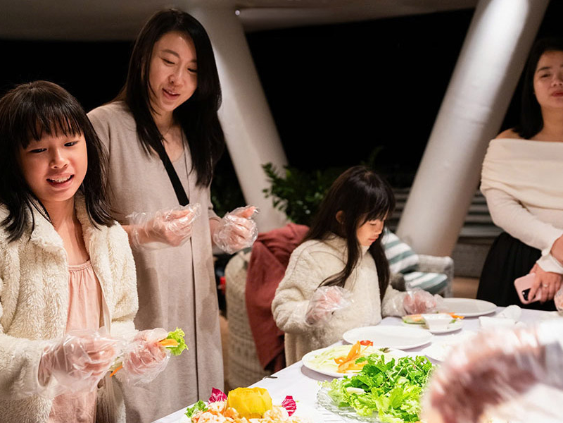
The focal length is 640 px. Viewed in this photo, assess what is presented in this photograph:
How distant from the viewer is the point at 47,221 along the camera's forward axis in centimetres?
162

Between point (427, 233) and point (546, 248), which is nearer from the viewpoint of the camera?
point (546, 248)

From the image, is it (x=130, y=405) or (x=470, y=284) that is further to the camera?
(x=470, y=284)

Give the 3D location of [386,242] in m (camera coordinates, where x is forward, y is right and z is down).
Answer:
(3.85, 0.63, 0.18)

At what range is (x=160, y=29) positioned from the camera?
2.19 meters

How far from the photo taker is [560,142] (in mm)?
3031

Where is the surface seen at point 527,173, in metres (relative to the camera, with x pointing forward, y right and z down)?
(3.01, 1.16, -0.18)

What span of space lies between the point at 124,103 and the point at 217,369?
1.02 meters

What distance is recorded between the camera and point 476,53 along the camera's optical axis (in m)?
4.10

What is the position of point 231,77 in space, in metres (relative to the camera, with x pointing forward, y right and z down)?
(5.24, -0.40, -1.09)

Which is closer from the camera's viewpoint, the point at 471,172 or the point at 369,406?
the point at 369,406

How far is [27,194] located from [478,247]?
633cm

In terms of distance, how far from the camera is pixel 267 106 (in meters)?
5.50

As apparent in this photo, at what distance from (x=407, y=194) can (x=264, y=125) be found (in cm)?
281

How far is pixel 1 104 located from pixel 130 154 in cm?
58

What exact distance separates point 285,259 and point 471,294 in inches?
144

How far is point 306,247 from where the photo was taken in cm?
255

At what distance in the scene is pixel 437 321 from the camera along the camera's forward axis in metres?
2.33

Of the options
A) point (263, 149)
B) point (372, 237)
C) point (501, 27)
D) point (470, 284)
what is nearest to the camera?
point (372, 237)

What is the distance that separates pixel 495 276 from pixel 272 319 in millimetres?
1127

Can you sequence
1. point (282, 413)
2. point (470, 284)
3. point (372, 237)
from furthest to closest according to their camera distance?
point (470, 284) > point (372, 237) > point (282, 413)

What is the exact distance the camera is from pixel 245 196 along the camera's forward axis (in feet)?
18.0

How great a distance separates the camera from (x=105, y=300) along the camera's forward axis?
5.59ft
